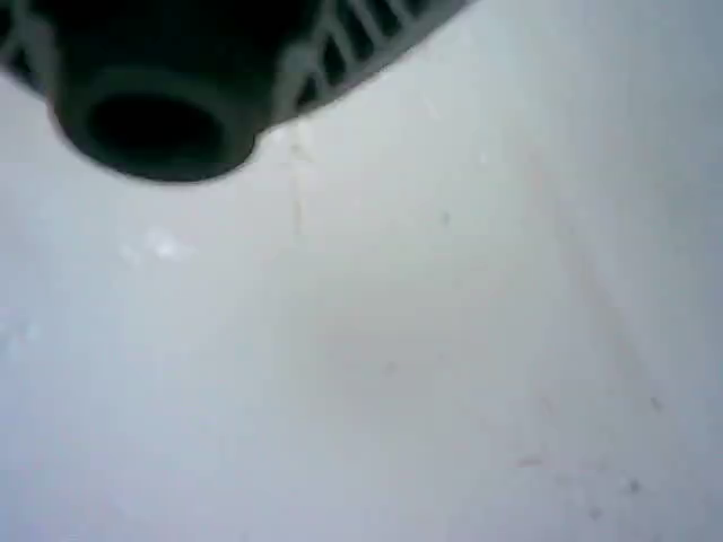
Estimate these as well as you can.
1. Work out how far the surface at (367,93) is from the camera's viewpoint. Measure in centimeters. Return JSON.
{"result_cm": 20.0}
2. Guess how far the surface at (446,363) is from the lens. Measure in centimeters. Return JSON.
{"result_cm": 21.7}
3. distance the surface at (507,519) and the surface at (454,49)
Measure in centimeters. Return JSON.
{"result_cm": 20.1}
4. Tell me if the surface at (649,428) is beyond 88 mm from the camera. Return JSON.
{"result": true}
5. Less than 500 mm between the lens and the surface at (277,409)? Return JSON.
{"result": true}
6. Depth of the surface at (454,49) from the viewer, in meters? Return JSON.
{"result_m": 0.195}
